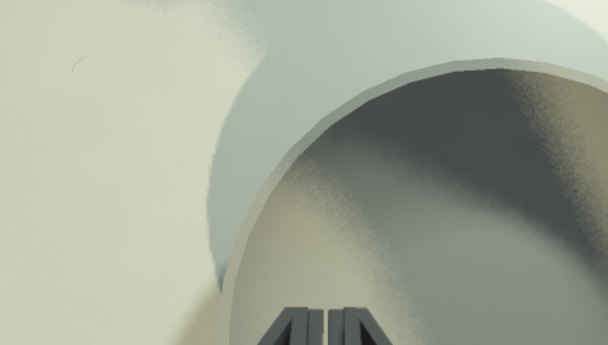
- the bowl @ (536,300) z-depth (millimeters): 203
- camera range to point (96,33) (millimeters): 231
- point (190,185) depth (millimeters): 219
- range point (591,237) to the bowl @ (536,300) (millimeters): 26
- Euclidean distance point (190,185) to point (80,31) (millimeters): 63
